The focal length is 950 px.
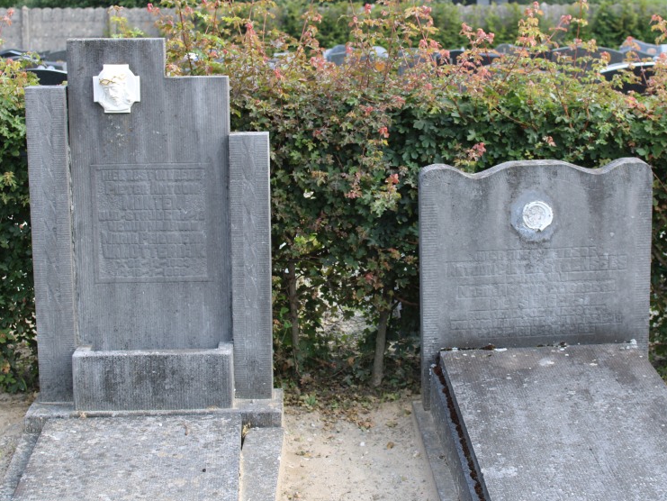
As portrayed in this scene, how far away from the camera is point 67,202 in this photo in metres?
4.84

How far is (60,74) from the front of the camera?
33.4 ft

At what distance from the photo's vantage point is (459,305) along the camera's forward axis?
504cm

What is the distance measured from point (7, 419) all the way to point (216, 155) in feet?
6.16

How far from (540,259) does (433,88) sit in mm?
1121

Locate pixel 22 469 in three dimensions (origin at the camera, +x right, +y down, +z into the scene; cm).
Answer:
(-145, 102, 451)

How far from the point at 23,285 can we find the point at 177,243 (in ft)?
3.49

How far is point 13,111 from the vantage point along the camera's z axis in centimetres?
509

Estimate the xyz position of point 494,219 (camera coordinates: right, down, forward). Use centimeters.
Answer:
(85, -16, 498)

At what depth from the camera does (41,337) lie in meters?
4.98

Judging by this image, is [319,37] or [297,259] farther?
[319,37]

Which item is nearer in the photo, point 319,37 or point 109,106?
point 109,106

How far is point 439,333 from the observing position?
5.07 m

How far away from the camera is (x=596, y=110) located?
207 inches

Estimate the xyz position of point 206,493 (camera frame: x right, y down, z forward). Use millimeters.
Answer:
(-544, 1041, 4097)

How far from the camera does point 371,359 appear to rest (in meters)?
5.82

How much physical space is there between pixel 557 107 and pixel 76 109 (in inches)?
102

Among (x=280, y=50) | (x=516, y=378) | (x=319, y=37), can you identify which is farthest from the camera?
(x=319, y=37)

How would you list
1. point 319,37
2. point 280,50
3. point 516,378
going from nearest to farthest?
1. point 516,378
2. point 280,50
3. point 319,37

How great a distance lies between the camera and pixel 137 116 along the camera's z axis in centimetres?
482

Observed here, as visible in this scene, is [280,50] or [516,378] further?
[280,50]

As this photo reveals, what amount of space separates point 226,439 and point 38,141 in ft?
5.73

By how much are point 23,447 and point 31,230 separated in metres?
1.09
